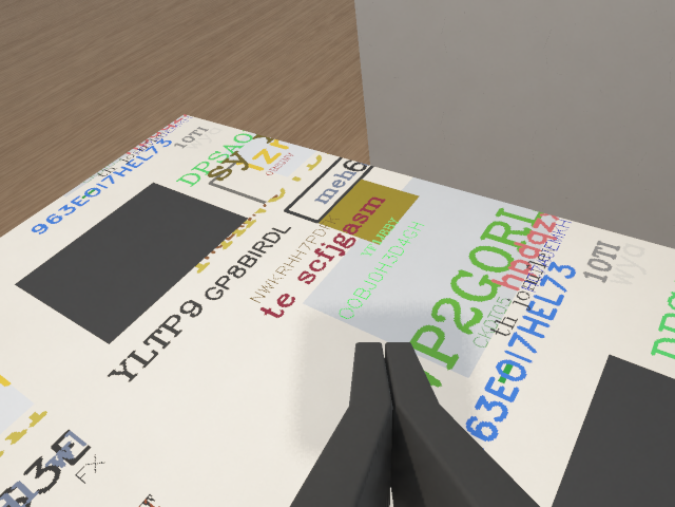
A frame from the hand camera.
> please estimate depth for the spot at pixel (316, 62)
A rough figure will do.
around 2035 mm
> How far is the spot at pixel (211, 356) from me, looking through this camera? A rough figure will do.
around 278 mm
> How much distance separates the camera from the spot at pixel (670, 333)? A rough figure will do.
around 254 mm
